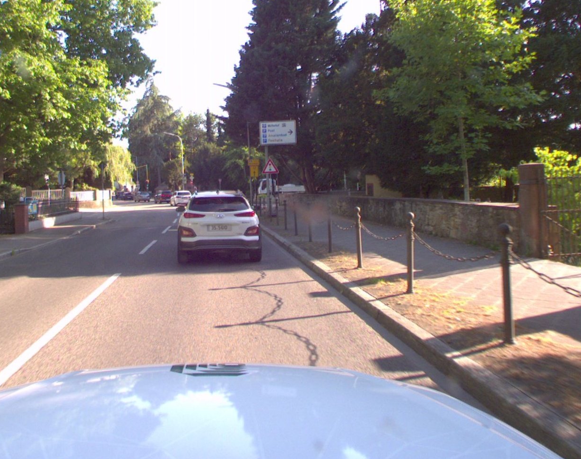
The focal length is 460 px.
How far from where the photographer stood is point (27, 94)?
1792 cm

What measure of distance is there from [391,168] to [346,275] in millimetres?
14505

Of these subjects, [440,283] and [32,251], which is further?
[32,251]

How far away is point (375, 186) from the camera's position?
29.9m

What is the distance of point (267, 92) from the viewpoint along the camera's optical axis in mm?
27210

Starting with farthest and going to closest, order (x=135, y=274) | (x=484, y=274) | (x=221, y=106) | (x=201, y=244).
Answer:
(x=221, y=106) > (x=201, y=244) > (x=135, y=274) > (x=484, y=274)

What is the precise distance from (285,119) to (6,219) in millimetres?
18006

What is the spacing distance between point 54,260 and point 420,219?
9.70 metres

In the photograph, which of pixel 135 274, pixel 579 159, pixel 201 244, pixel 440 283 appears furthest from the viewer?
pixel 579 159

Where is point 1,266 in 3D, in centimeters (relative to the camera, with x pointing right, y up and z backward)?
(-671, -88, -967)

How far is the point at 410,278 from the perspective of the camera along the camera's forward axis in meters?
7.47

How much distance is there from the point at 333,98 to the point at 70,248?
15.6 metres

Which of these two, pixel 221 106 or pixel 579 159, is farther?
pixel 221 106

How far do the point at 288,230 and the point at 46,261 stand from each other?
26.8 feet

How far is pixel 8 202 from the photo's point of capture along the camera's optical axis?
672 inches

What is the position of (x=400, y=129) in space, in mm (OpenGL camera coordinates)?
(4462, 4286, -20634)

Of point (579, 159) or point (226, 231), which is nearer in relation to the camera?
point (226, 231)

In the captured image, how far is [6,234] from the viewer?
55.3ft

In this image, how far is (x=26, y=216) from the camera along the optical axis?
16.9 m

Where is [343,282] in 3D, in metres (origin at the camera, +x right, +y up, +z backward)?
(0.72, -0.78, -7.39)

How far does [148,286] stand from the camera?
7222 mm

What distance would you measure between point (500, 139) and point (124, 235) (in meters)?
19.2

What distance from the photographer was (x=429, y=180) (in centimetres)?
2058
